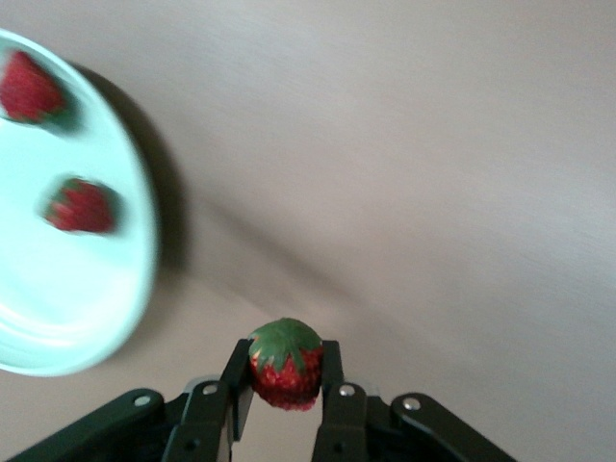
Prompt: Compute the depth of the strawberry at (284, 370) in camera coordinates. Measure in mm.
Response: 133 millimetres

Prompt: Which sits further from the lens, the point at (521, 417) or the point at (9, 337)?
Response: the point at (9, 337)

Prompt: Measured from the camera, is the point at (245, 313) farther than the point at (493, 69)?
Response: yep

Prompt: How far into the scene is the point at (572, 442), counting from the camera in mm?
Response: 196 millimetres

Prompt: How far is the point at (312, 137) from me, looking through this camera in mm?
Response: 193 millimetres

